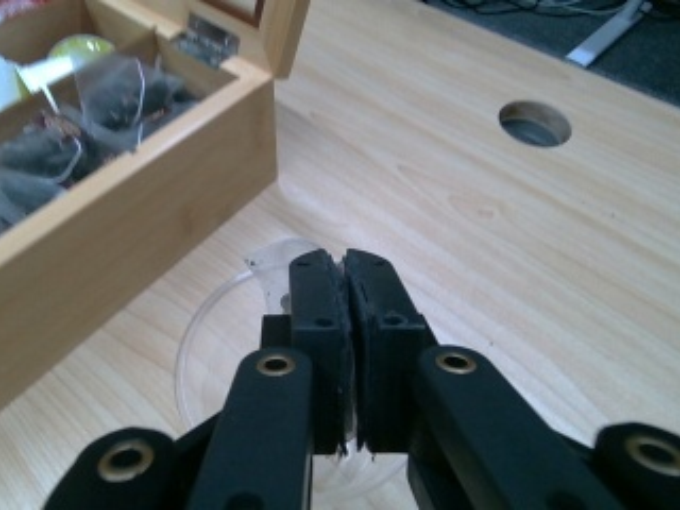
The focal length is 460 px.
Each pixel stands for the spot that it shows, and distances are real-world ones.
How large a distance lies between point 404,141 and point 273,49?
121 millimetres

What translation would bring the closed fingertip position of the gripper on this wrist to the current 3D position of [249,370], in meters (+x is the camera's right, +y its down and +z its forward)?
(-0.012, 0.011, -0.045)

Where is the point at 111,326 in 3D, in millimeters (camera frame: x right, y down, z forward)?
(-116, 36, 225)

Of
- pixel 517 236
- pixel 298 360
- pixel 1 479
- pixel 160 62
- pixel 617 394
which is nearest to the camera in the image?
pixel 298 360

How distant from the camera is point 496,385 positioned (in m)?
0.067

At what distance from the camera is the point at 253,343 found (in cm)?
22.7

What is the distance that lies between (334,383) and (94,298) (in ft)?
0.572

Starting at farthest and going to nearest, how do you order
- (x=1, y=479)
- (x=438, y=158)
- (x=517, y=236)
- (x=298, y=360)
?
(x=438, y=158) > (x=517, y=236) > (x=1, y=479) > (x=298, y=360)

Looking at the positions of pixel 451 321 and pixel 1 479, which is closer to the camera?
pixel 1 479

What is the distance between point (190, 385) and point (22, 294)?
83mm

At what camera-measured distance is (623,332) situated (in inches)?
9.78

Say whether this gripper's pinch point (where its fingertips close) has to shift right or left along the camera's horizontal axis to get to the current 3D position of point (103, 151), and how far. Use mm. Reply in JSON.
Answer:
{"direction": "left", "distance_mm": 107}

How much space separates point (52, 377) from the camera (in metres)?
0.208

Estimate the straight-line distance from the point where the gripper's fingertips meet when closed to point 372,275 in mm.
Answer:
19

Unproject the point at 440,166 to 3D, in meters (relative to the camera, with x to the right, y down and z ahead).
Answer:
(0.065, -0.057, 0.306)

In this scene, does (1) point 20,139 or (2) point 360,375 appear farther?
(1) point 20,139

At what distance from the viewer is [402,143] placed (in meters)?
0.316

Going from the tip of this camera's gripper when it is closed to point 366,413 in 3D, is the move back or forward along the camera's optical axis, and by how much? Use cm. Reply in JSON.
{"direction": "back", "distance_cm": 3.3}

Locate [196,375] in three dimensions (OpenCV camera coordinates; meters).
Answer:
(-0.069, 0.058, 0.216)

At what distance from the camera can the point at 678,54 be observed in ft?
5.210

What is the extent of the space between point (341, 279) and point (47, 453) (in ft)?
0.570

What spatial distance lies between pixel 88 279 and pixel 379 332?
0.558 feet

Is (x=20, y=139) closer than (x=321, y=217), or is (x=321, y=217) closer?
(x=20, y=139)

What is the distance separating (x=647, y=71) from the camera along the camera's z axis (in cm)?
152.9

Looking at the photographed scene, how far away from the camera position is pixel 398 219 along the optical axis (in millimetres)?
279

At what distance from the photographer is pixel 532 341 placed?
24.1 centimetres

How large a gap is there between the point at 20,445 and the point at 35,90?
0.542 ft
